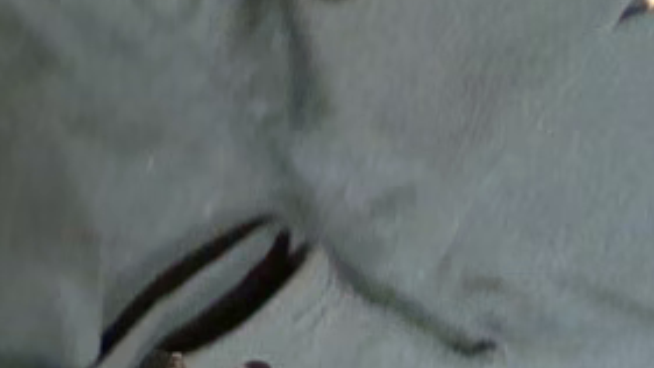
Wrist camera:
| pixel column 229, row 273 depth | 22 cm |
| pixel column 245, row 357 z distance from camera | 23 cm |
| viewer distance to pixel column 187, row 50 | 19 cm |
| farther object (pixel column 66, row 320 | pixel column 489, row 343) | Pixel column 489, row 343 |
